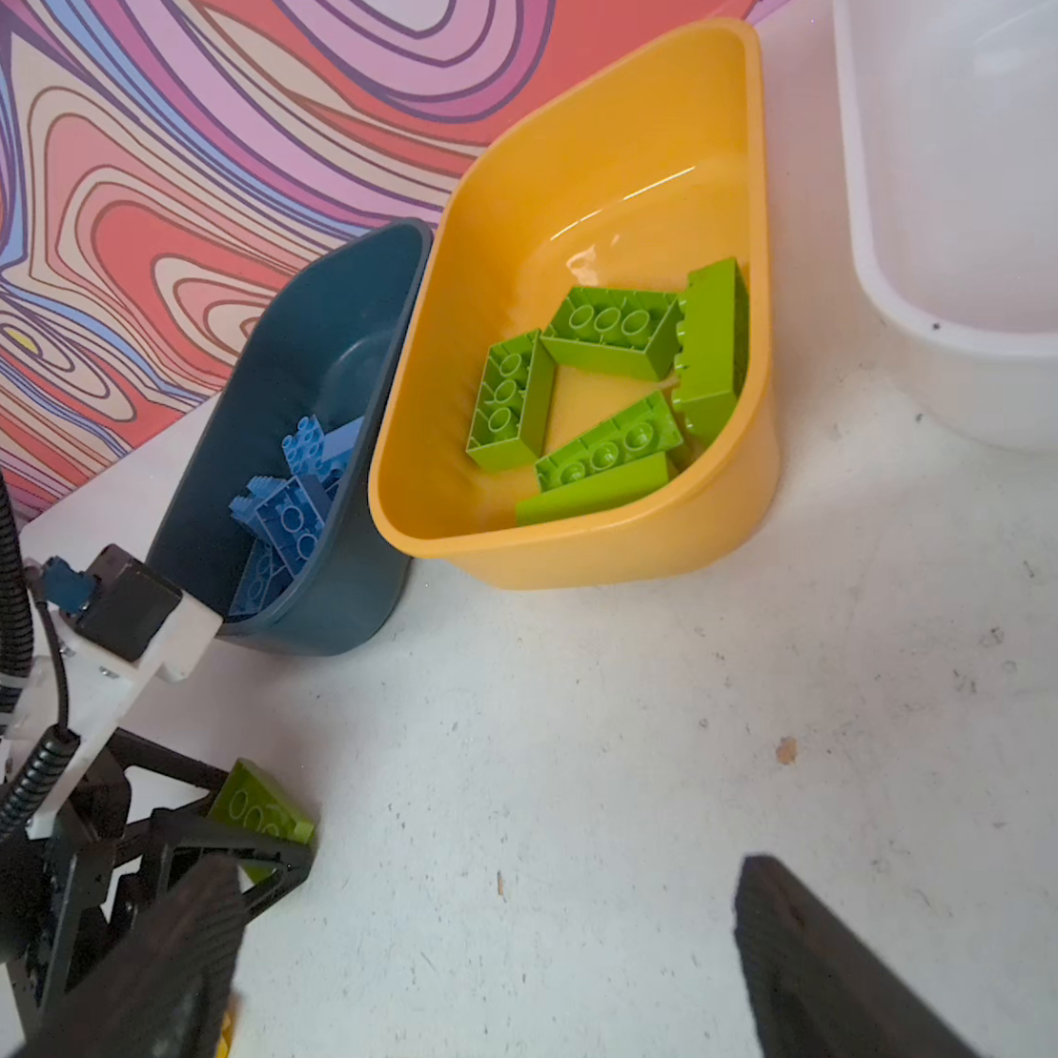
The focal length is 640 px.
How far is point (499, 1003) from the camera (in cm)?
21.3
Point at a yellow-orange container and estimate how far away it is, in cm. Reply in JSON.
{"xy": [614, 192], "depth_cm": 35.5}
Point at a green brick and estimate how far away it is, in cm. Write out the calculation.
Pixel: (518, 367)
Endpoints: (500, 470), (528, 332)
Span in the image = sqrt((528 - 500)^2 + (470 - 332)^2) = 141 px
Physical span: about 7.3 cm
Distance from the camera = focal length * physical span / span in the image = 640 * 7.3 / 141 = 33.1 cm
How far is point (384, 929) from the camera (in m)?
0.25
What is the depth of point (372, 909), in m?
0.26
